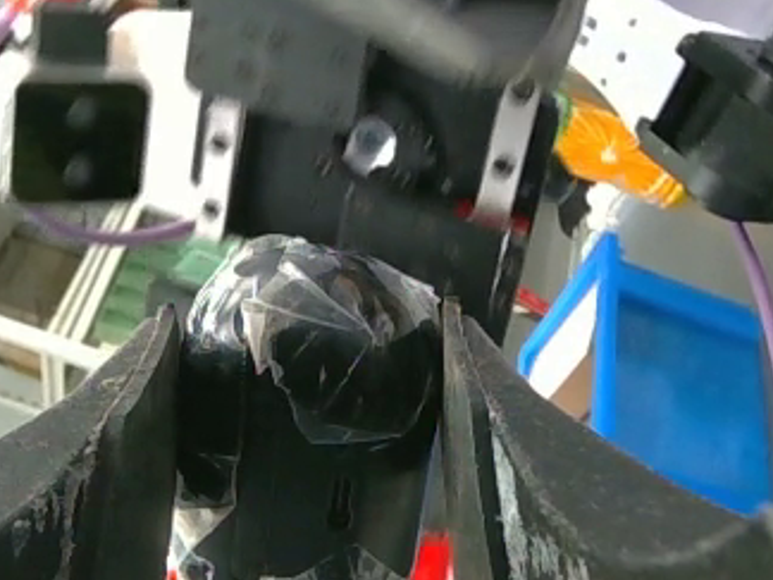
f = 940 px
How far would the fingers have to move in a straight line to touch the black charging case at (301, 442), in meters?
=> approx 0.023 meters
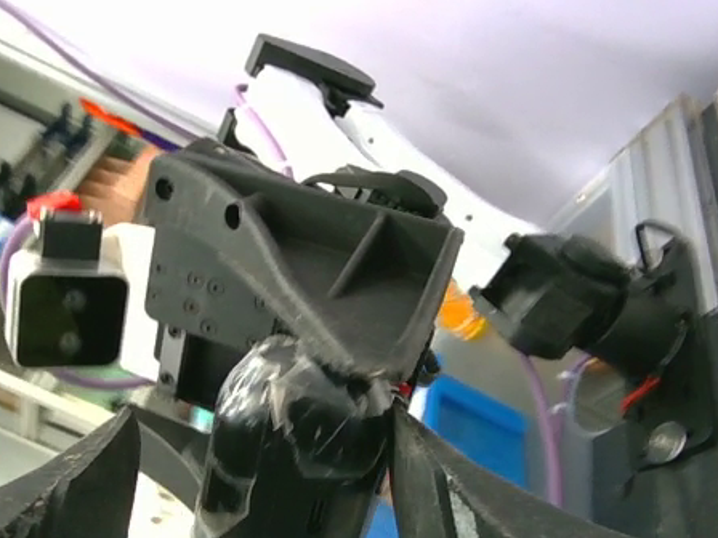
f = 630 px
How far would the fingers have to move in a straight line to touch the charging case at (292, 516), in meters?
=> approx 0.022 meters
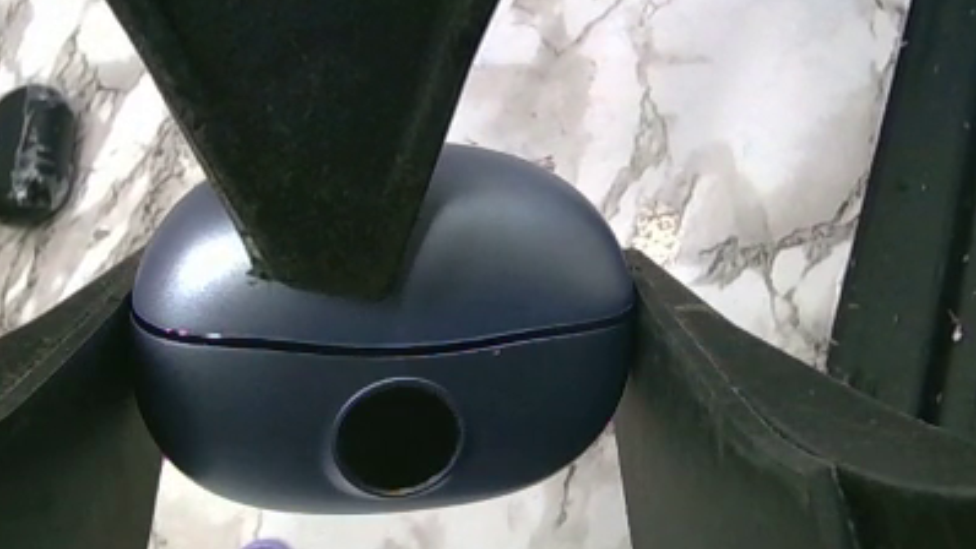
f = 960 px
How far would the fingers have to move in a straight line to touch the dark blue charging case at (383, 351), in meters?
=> approx 0.042 meters
